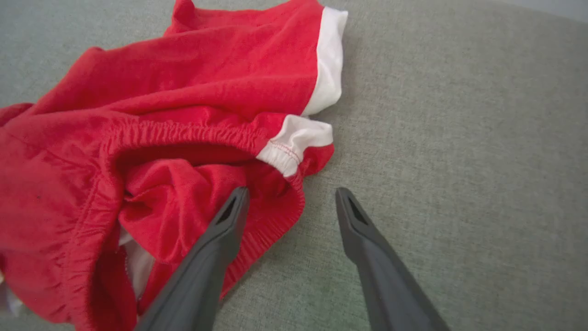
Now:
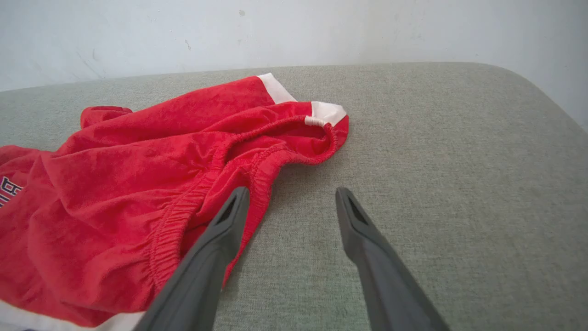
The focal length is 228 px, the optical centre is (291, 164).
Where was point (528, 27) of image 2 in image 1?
out of view
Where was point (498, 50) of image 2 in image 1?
out of view
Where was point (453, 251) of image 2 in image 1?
[530, 265]
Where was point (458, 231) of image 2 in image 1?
[542, 245]
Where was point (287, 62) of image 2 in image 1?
out of view
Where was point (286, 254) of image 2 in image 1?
hidden
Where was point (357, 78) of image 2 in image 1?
[469, 17]
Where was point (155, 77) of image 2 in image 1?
out of view
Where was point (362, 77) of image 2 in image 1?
[476, 16]
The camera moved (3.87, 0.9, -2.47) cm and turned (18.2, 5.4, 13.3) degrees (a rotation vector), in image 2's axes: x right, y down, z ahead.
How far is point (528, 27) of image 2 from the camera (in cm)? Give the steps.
Same point in image 1: out of view, so can't triangulate
Depth by eye ≈ 36.0 cm
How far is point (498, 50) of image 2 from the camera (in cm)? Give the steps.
Same point in image 1: out of view, so can't triangulate
Depth by eye ≈ 39.6 cm
